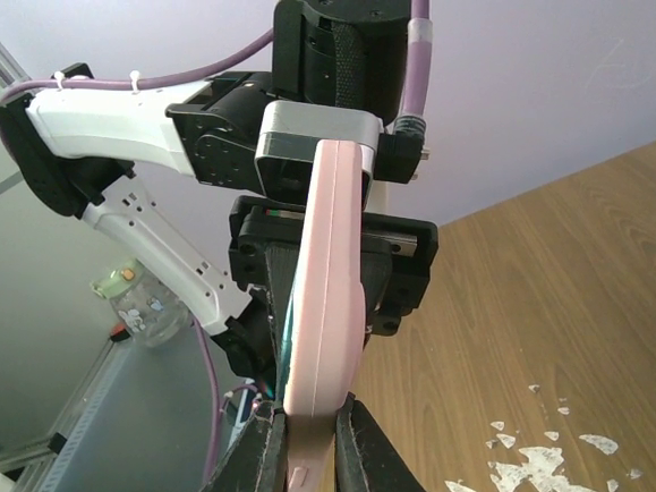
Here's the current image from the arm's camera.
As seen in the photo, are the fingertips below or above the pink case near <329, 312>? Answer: below
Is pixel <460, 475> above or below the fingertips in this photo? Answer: below
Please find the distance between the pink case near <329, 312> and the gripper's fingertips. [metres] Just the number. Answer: 0.031
